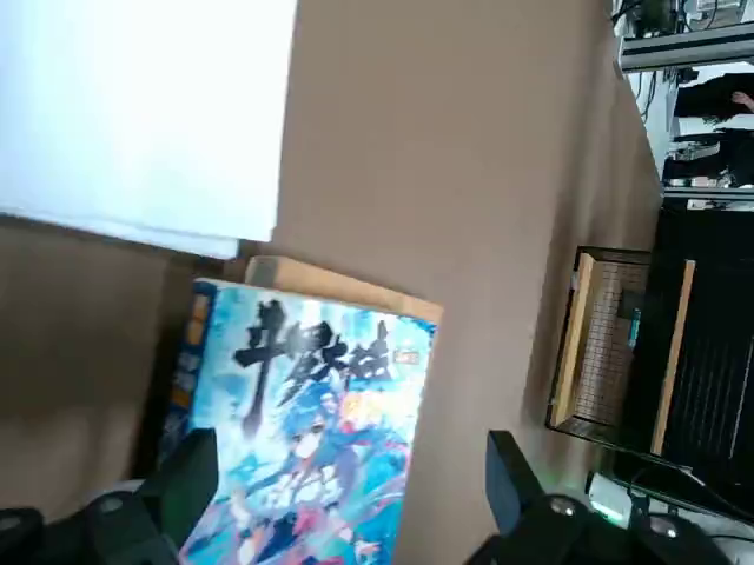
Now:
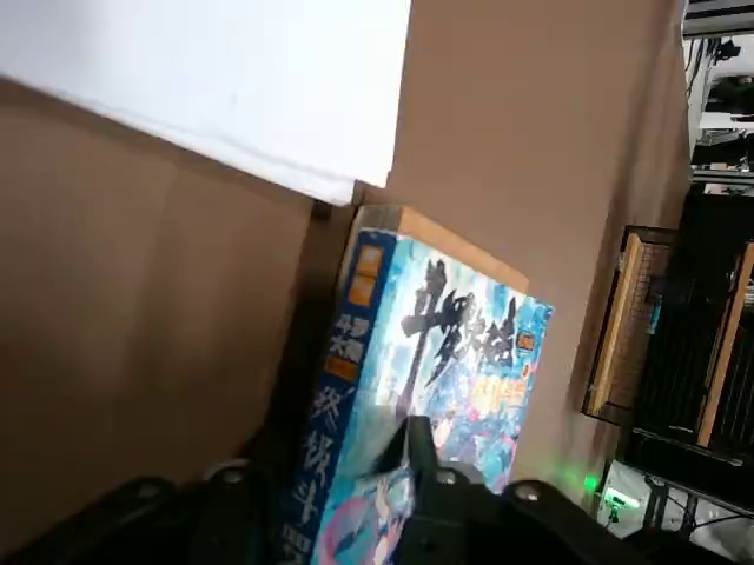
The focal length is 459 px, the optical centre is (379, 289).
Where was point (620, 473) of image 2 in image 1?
[602, 486]
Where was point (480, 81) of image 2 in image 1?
[373, 141]
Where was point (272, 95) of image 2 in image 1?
[153, 182]
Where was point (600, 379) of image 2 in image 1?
[560, 393]
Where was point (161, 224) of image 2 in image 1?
[60, 286]
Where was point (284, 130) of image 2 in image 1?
[166, 206]
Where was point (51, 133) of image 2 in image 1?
out of view
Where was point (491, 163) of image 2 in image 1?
[395, 206]
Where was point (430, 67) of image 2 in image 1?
[316, 137]
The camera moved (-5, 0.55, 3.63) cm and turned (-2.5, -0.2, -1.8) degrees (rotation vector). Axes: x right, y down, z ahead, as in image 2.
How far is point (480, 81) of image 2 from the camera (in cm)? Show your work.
Match in image 1: (373, 141)
Lens distortion: small
With the camera's turn undone = (373, 141) rotated by (2.5, 0.2, 1.8) degrees = (380, 118)
Shift in x = 380 - 480 = -100 px
Pixels from centre = 380 - 379 = 1 px
Depth = (focal length * move right - pixels from centre * move ahead) / shift = (459 * (-5) - 1 * 3.63) / (-100) = (-2295 - 3.63) / (-100) = -2298.63 / (-100) = 23.0 cm
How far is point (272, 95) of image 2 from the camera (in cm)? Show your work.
Match in image 1: (153, 182)
Lens distortion: small
With the camera's turn undone = (153, 182) rotated by (2.5, 0.2, 1.8) degrees = (156, 154)
Shift in x = 156 - 272 = -116 px
Pixels from centre = 156 - 379 = -223 px
Depth = (focal length * move right - pixels from centre * move ahead) / shift = (459 * (-5) - (-223) * 3.63) / (-116) = (-2295 - (-809.49)) / (-116) = -1485.51 / (-116) = 12.8 cm
